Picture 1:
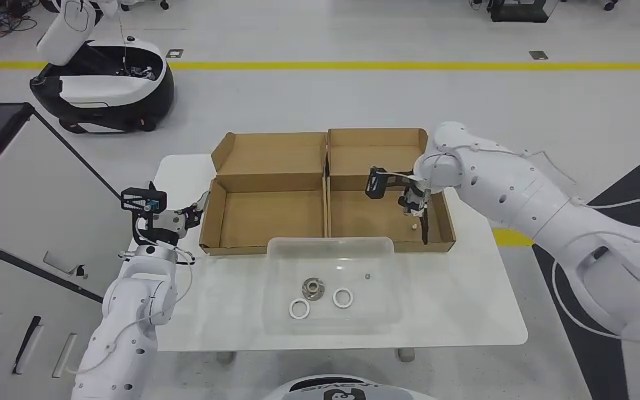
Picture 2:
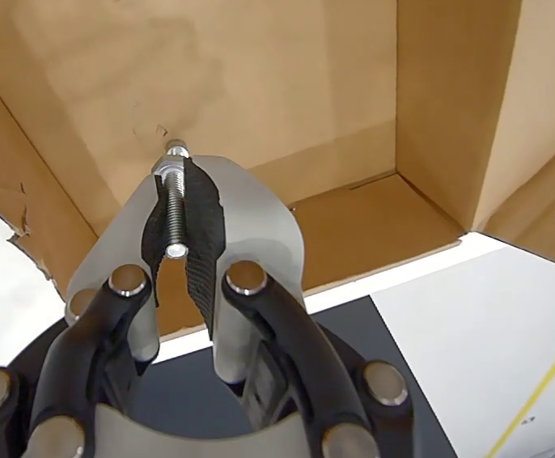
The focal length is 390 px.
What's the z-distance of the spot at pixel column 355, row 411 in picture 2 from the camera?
The depth is 7.0 centimetres.

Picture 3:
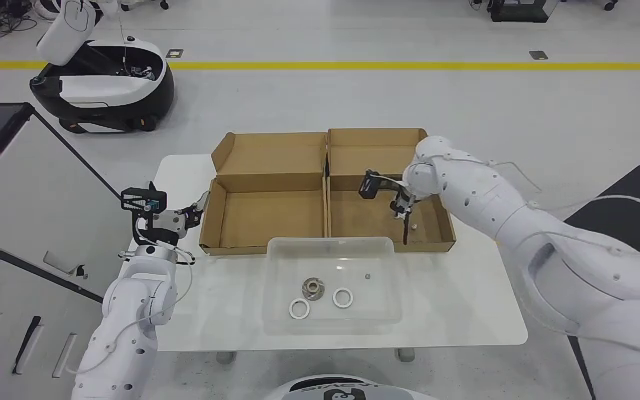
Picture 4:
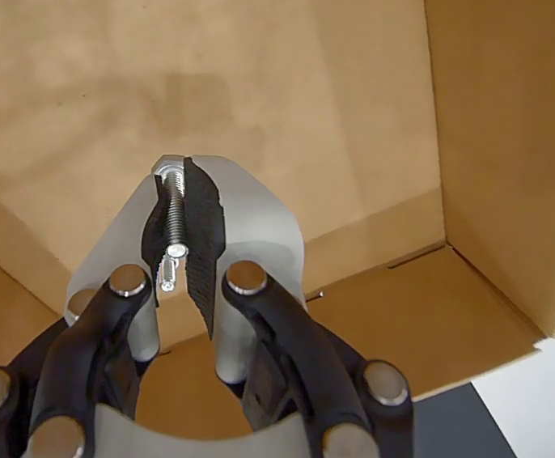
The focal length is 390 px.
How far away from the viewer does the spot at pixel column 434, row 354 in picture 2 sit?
It's roughly 240.3 centimetres from the lens.

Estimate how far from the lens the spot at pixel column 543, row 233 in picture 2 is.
I'd say 22.9 centimetres.

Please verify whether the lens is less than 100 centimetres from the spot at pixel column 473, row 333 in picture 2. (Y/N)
N

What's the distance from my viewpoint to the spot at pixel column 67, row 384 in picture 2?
6.4 centimetres, roughly.

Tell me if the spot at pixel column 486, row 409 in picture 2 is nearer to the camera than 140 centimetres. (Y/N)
N

